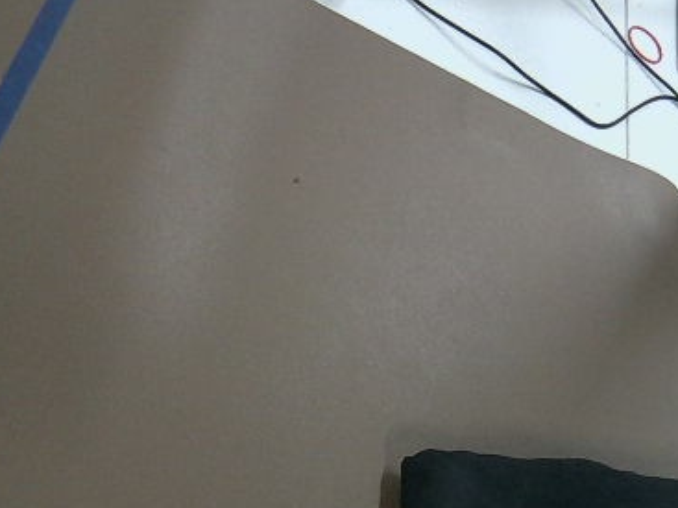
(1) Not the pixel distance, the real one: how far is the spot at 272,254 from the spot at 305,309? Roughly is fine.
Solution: ~3 centimeters
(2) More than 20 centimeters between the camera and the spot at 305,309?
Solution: yep
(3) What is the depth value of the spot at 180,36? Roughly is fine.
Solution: Looks like 41 centimeters.
